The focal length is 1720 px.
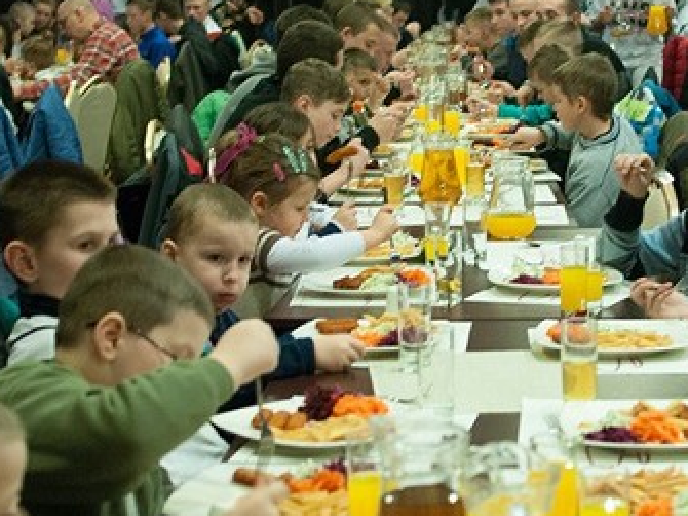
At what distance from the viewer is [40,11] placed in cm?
1399

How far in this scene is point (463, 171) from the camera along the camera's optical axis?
4.36 meters

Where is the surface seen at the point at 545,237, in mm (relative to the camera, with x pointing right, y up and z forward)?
(533, 54, 4532)

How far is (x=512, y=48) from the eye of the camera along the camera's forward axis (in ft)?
30.1

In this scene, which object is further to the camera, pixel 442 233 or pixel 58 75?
pixel 58 75

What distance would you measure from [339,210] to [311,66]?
101 centimetres

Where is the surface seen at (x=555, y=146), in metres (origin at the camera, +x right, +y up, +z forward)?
(0.83, 0.43, 6.69)

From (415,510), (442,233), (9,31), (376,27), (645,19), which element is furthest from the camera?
(9,31)

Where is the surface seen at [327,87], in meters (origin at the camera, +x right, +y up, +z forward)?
(-0.05, 0.54, 5.42)

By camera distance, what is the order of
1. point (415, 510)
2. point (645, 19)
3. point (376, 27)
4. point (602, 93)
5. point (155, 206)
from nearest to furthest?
point (415, 510) → point (155, 206) → point (602, 93) → point (376, 27) → point (645, 19)

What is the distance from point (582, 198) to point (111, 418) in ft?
11.4

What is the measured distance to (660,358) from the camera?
309 cm

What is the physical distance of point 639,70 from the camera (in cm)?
964

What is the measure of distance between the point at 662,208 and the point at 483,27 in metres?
5.35

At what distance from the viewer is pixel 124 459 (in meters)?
2.13

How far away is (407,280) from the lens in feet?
12.3

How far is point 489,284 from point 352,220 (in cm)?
78

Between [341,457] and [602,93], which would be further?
[602,93]

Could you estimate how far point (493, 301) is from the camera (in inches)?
144

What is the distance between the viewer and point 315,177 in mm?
4127

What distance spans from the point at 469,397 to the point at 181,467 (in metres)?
0.48

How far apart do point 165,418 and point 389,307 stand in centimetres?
102
